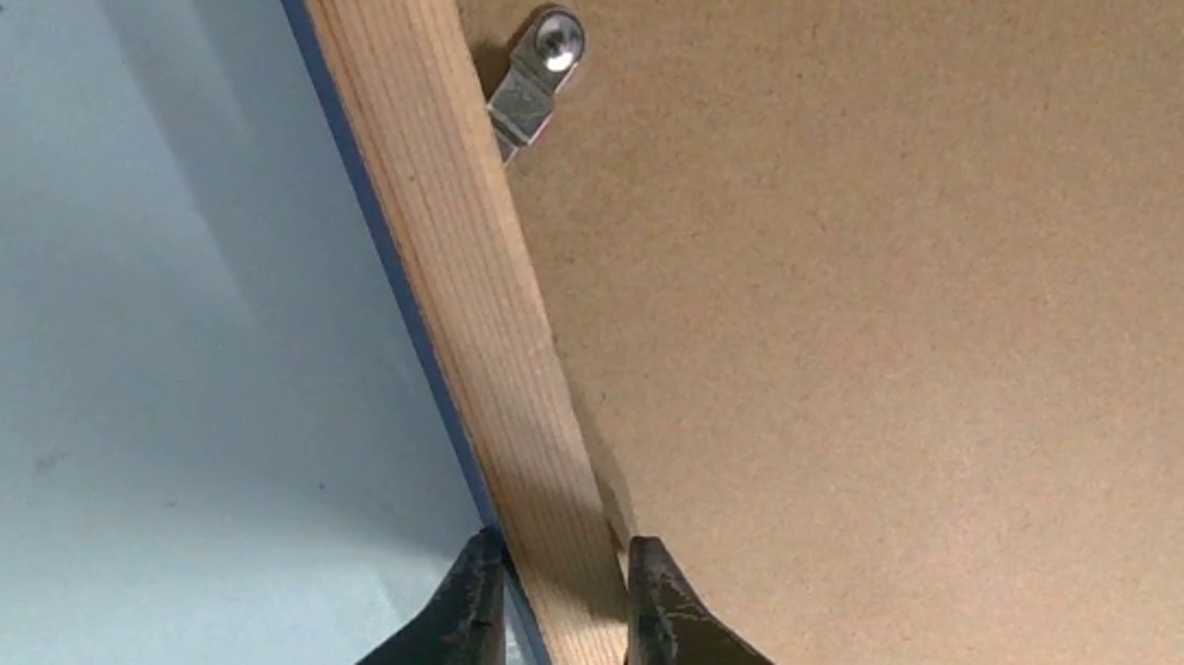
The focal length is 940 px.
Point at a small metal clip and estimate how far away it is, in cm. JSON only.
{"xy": [548, 51], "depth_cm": 11.5}
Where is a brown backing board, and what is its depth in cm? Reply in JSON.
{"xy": [1004, 197], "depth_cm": 14.4}
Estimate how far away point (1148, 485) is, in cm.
19.5
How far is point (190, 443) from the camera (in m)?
0.126
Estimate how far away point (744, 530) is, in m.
0.161
